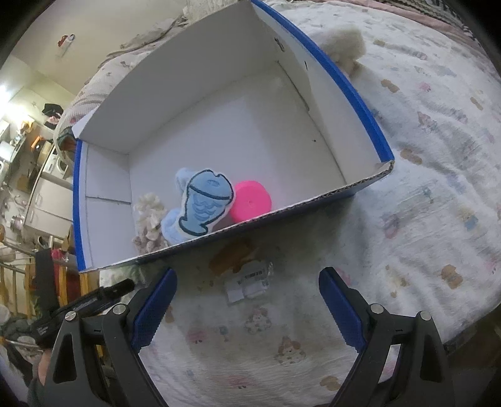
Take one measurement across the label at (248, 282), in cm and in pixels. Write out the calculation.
Actual size ≈ 3.8 cm
Opposite edges: (244, 264), (253, 298)
Apparent size = √((253 - 244)² + (298 - 264)²) = 35 px
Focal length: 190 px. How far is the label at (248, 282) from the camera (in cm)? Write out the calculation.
Depth = focal length · actual size / apparent size = 190 · 3.8 / 35 = 20.6 cm
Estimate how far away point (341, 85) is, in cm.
8.1
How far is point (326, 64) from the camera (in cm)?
8.2
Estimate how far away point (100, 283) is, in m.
0.323
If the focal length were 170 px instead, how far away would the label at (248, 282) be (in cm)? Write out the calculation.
Depth = focal length · actual size / apparent size = 170 · 3.8 / 35 = 18.5 cm
